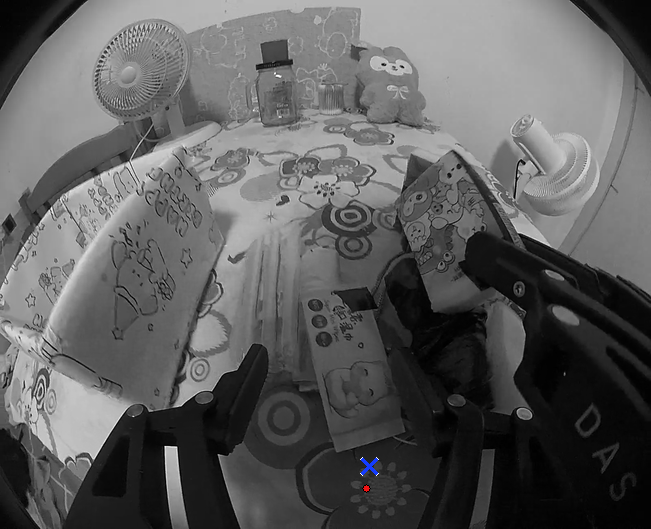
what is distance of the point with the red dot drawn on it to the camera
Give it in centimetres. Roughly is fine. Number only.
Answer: 10
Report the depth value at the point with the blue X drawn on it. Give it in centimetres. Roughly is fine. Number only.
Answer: 10
